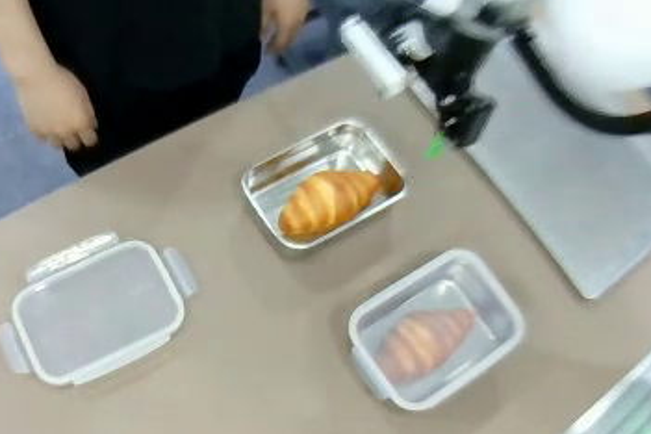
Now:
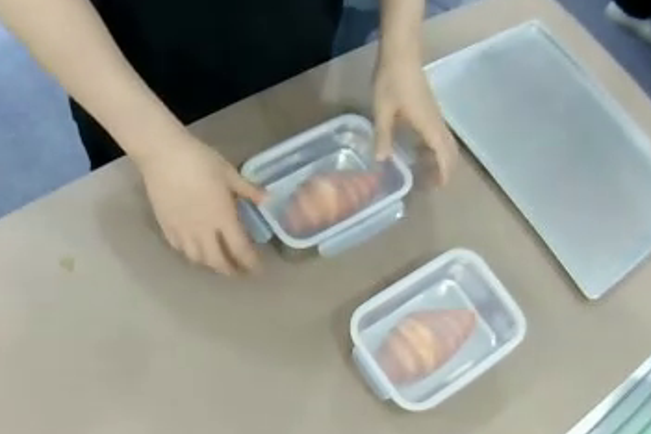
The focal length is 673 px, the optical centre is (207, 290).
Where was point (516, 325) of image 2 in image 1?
[514, 325]
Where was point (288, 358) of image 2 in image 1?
[287, 358]
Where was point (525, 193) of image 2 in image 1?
[523, 194]
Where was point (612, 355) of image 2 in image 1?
[610, 355]
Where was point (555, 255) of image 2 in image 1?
[553, 255]
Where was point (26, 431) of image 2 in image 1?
[27, 430]
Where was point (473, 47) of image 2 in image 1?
hidden
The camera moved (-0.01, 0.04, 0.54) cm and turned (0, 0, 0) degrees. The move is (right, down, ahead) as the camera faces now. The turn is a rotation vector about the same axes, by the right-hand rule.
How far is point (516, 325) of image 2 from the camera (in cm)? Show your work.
Same point in image 1: (514, 325)
Lens distortion: too large to triangulate
Estimated depth ≈ 71.1 cm
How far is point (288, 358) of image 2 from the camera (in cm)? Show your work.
Same point in image 1: (287, 358)
Lens distortion: small
Corrected for the turn = (287, 358) rotated by (0, 0, 0) degrees = (287, 358)
Disparity in x = 287 - 288 = -1 px, too small to triangulate
Estimated depth ≈ 75.9 cm
